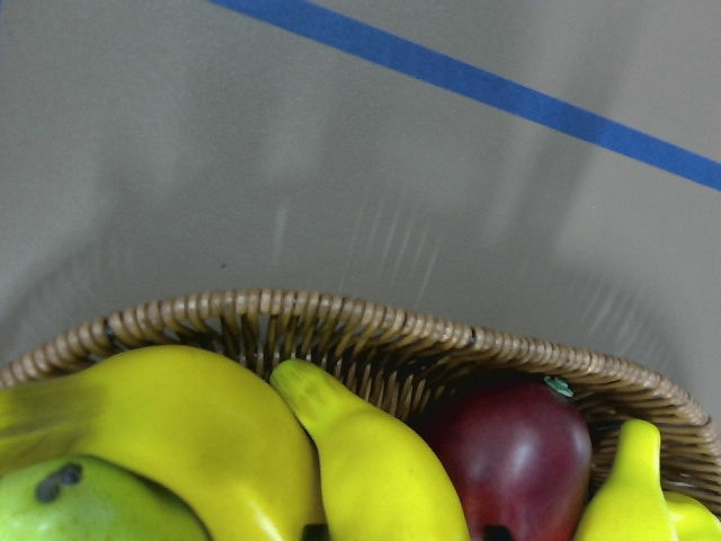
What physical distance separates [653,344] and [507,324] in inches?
2.92

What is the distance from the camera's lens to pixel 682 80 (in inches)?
7.65

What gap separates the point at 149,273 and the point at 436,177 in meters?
0.105

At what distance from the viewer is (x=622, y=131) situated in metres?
0.195

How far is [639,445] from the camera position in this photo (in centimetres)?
18.1

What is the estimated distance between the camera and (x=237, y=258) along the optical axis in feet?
0.589

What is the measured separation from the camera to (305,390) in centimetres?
15.7

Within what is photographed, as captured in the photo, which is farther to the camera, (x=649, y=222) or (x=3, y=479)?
(x=649, y=222)

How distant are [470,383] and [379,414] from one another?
43mm

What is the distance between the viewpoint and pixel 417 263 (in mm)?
194

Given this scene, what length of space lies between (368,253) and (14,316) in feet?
0.395

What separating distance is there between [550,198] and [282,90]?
107mm

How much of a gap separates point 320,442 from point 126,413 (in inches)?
2.03

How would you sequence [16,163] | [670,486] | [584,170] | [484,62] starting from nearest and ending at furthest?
[16,163] → [484,62] → [584,170] → [670,486]

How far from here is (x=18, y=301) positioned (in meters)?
0.169

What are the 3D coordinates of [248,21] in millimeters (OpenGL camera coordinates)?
(-34, 75, -158)

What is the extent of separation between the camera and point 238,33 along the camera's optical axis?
158 mm

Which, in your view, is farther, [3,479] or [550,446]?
[550,446]

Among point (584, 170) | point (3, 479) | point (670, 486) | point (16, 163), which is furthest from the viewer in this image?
point (670, 486)

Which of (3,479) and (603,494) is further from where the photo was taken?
(603,494)

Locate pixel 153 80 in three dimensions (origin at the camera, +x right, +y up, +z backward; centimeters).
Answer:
(-6.3, 5.7, -15.8)

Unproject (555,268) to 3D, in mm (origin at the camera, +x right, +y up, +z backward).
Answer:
(78, 0, -208)

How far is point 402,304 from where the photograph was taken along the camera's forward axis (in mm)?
198
